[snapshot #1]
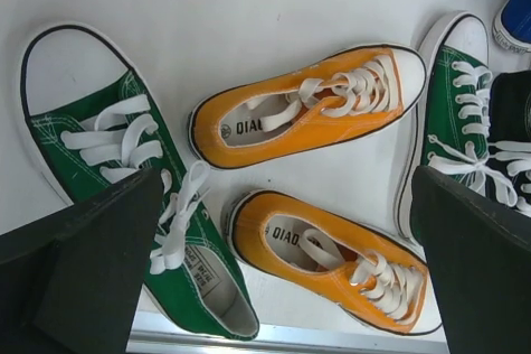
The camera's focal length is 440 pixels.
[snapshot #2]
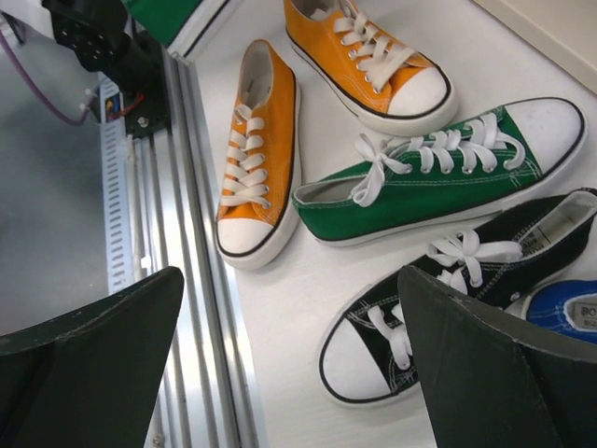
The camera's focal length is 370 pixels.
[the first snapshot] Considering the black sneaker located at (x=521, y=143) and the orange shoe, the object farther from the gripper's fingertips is the black sneaker.
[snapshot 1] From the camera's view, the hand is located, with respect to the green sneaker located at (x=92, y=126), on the right.
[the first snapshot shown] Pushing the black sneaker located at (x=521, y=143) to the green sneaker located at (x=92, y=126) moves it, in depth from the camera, closer
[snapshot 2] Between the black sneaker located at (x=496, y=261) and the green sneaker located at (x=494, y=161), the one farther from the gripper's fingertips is the green sneaker.
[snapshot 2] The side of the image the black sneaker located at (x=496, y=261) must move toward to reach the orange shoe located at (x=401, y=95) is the left.
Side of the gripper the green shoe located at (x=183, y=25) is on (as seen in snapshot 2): left
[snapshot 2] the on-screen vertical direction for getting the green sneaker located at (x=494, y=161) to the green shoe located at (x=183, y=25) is up
